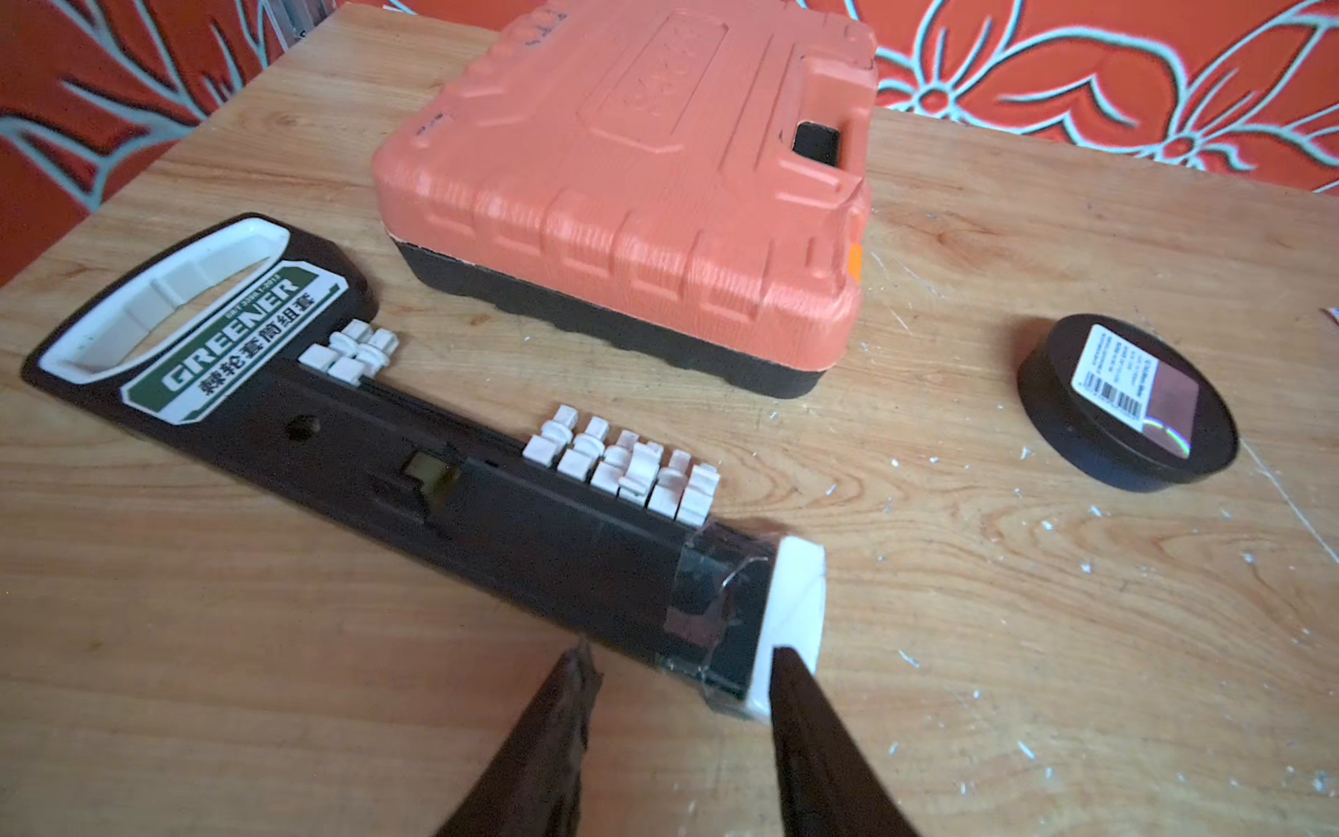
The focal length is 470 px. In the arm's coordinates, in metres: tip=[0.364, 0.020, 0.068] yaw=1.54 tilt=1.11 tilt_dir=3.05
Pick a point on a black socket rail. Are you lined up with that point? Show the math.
Black socket rail: at (434, 462)
Where the gripper would land if it went straight down: (650, 705)
Gap right in the picture ≈ -0.074 m
Gap up in the picture ≈ 0.062 m
Picture right, in the arm's axes = (cos(yaw), sin(yaw)) = (cos(1.54), sin(1.54)) = (0.031, 1.000)
Picture up, in the arm's axes = (-sin(yaw), cos(yaw)) = (-1.000, 0.031)
Move = gap right × picture right + gap up × picture up = -0.074 × (0.031, 1.000) + 0.062 × (-1.000, 0.031) = (-0.064, -0.072) m
New position = tip + move = (0.364, 0.020) + (-0.064, -0.072) = (0.300, -0.052) m
Distance to move = √((-0.064)² + (-0.072)²) = 0.096 m
Lined up (within 0.02 m)? 0.096 ≥ 0.02, so no
